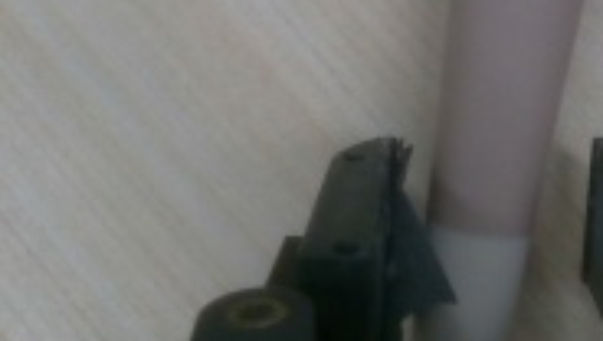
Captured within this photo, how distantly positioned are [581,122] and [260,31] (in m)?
0.06

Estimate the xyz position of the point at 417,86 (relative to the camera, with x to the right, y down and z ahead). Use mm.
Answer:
(20, -14, 118)

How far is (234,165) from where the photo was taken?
124 mm

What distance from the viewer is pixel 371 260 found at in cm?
7.1

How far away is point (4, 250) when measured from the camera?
0.13m

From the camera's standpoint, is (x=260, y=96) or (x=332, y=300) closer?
(x=332, y=300)

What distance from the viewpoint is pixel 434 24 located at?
11.7 centimetres

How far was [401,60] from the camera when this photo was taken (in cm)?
11.8

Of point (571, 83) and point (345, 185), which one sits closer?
point (345, 185)

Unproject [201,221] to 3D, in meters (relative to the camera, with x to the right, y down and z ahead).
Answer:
(-0.016, 0.008, 0.125)

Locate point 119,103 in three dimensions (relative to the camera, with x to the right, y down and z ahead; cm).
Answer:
(-3.0, -1.1, 12.7)

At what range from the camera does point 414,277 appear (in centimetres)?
8.6

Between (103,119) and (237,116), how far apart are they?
0.075 ft

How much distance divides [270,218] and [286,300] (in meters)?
0.05

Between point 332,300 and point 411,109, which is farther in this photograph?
point 411,109

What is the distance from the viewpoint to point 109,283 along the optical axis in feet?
0.42

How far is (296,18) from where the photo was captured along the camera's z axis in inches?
4.78

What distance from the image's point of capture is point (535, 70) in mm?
85

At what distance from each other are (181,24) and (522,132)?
65 millimetres

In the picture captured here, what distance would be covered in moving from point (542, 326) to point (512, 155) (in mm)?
44

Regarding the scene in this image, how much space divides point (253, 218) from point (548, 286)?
51mm
